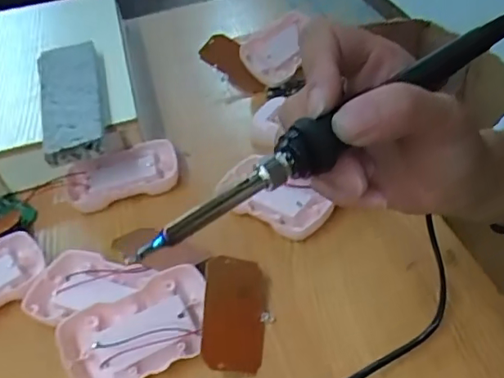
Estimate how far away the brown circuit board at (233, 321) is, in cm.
32.6
